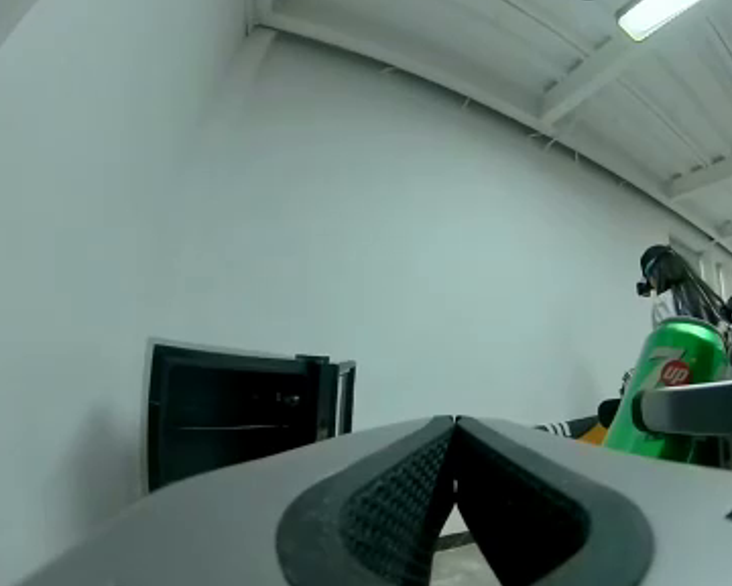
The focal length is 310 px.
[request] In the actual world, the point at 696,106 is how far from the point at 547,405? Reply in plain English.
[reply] The distance separating the point at 696,106 and the point at 547,405 is roughly 2.60 m.
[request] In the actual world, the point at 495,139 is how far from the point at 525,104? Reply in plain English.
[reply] The distance separating the point at 495,139 and the point at 525,104 is roughly 0.36 m.
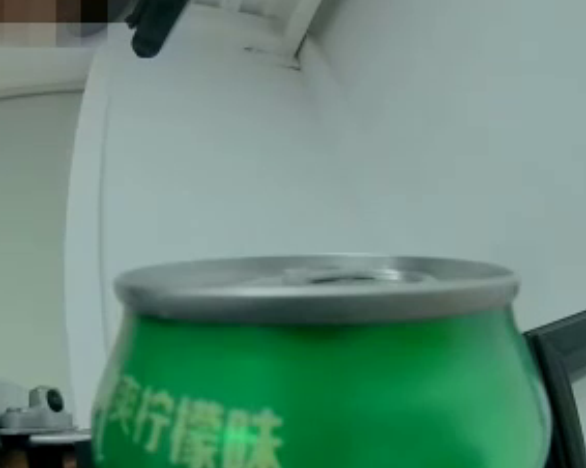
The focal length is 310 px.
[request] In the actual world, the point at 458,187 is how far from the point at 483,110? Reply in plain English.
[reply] The distance separating the point at 458,187 and the point at 483,110 is roughly 0.26 m.
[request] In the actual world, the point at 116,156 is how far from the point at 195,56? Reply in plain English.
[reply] The distance separating the point at 116,156 and the point at 195,56 is roughly 0.74 m.
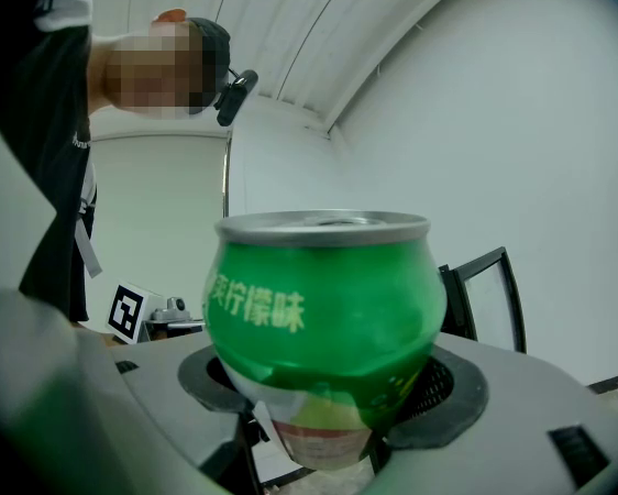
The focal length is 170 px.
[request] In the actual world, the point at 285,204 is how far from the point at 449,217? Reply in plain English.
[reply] The distance separating the point at 285,204 and the point at 449,217 is roughly 1.10 m.
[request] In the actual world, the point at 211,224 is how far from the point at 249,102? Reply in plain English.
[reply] The distance separating the point at 211,224 and the point at 249,102 is roughly 1.19 m.
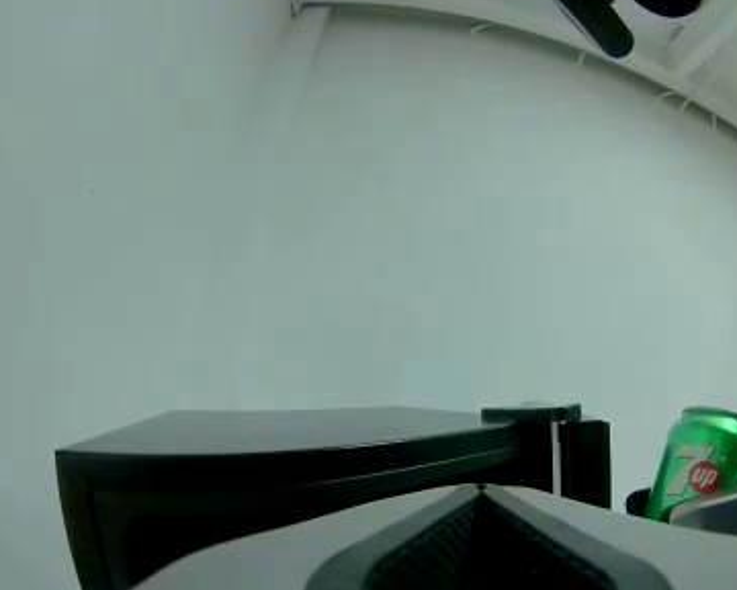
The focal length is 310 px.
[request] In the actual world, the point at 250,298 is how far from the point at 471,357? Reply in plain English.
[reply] The distance separating the point at 250,298 and the point at 471,357 is roughly 0.75 m.
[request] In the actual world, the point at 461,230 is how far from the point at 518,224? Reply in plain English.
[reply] The distance separating the point at 461,230 and the point at 518,224 is roughly 0.23 m.
